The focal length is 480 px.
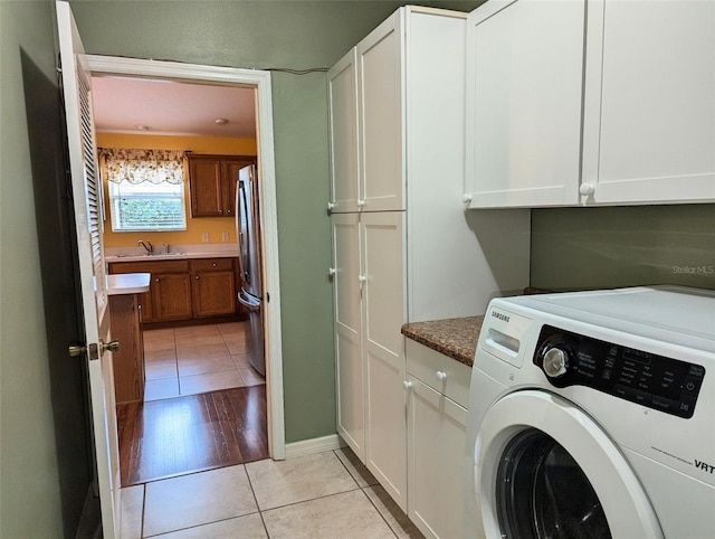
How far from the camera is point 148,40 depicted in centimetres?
226

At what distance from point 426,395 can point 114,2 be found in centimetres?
218

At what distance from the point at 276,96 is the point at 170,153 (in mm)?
4249

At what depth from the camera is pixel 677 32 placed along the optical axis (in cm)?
115

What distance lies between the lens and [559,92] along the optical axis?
1.47 m

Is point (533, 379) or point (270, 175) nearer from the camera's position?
point (533, 379)

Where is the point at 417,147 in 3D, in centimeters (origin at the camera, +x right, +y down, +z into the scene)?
(23, -46, 184)

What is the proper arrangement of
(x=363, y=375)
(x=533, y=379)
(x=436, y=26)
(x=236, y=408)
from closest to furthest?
1. (x=533, y=379)
2. (x=436, y=26)
3. (x=363, y=375)
4. (x=236, y=408)

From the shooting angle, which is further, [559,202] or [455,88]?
[455,88]

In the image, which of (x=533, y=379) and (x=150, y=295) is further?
(x=150, y=295)

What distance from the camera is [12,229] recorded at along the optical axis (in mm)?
1336

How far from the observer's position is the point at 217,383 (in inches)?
156

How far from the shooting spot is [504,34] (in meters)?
1.68

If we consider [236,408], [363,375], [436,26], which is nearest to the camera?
[436,26]

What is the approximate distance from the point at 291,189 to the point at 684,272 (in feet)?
5.88

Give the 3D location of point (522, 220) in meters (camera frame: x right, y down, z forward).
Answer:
(0.69, -0.20, 2.04)

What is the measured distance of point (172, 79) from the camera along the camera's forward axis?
7.67 feet

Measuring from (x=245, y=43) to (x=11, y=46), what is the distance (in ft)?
3.99

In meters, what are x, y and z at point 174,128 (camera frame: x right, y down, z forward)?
(-2.19, -1.69, 5.80)

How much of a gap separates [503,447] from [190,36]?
7.37 feet

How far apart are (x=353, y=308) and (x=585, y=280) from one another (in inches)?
42.4

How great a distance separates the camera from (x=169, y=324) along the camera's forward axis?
19.8 ft

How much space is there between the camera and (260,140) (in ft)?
8.11
